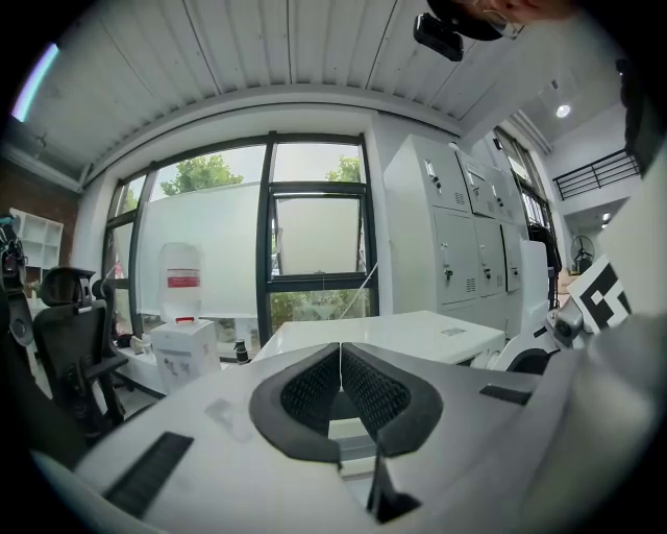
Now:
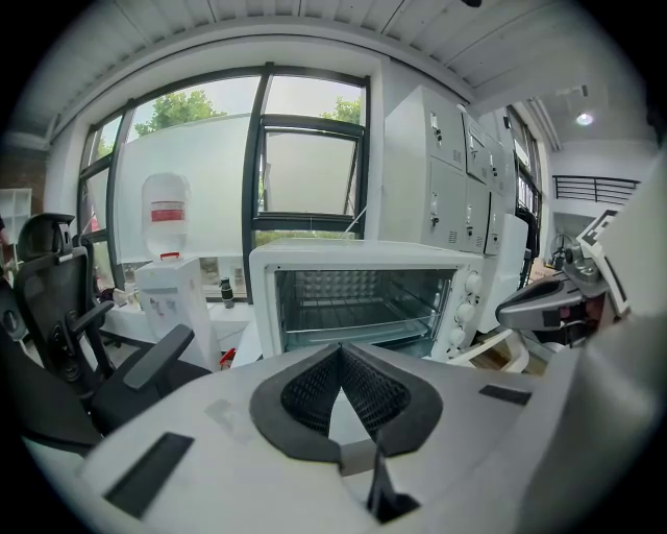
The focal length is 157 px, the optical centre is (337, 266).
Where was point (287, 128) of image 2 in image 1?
[294, 194]
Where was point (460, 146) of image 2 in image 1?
[460, 187]
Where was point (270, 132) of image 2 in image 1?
[279, 199]
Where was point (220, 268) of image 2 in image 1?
[237, 326]
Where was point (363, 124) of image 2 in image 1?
[364, 181]
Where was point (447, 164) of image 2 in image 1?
[451, 210]
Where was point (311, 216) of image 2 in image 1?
[323, 277]
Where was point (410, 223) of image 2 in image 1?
[423, 279]
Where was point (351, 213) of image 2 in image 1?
[363, 269]
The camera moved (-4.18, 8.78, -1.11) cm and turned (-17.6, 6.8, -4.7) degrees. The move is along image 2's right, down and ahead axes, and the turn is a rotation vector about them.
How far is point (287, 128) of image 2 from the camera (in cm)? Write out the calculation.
Match in image 1: (294, 194)
Lens distortion: too large to triangulate
Depth: about 99.7 cm
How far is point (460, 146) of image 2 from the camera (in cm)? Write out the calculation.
Match in image 1: (460, 187)
Lens distortion: too large to triangulate
Depth: about 60.1 cm
